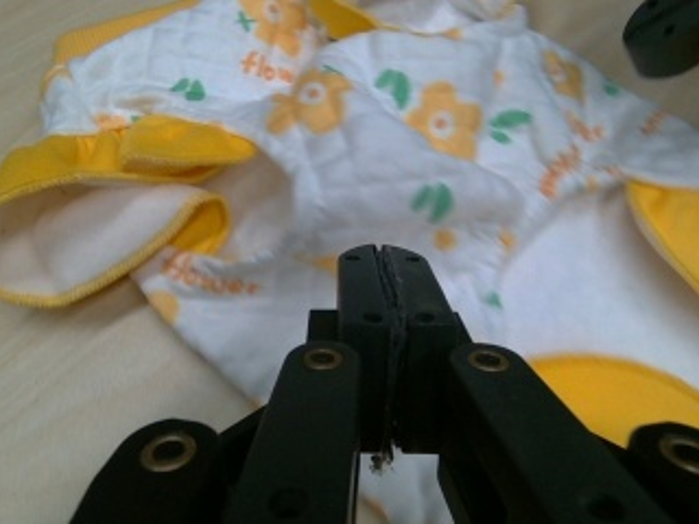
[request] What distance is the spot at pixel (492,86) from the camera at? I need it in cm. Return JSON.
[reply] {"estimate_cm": 17.9}
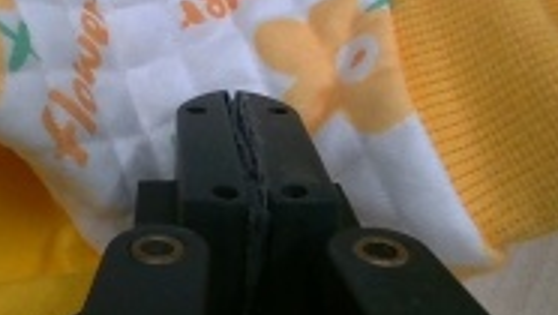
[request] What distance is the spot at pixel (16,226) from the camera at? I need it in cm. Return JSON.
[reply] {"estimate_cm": 9.1}
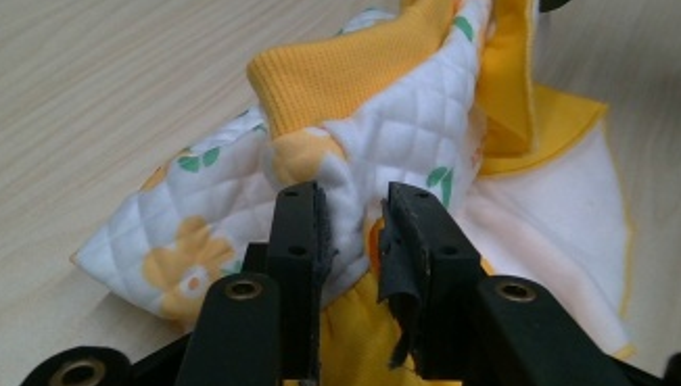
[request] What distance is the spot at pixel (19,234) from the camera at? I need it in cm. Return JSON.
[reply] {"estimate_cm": 15.5}
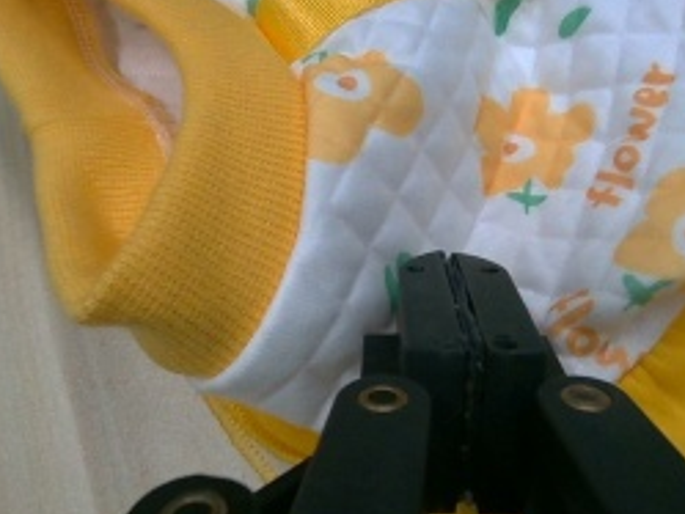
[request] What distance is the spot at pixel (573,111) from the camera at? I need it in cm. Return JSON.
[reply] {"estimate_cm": 10.4}
